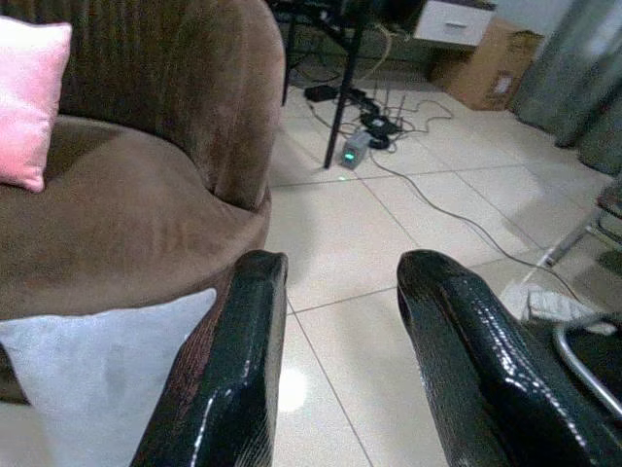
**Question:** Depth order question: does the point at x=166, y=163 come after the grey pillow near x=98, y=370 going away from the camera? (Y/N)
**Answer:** Y

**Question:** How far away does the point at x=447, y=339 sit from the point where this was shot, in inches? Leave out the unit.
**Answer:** 2.8

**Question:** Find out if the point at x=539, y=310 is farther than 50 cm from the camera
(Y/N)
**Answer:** Y

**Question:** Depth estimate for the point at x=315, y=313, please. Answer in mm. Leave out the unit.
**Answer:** 1083

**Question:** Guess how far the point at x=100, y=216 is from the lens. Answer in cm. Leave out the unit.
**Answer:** 63.8

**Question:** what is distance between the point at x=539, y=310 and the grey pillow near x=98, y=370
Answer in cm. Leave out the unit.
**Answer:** 119.9

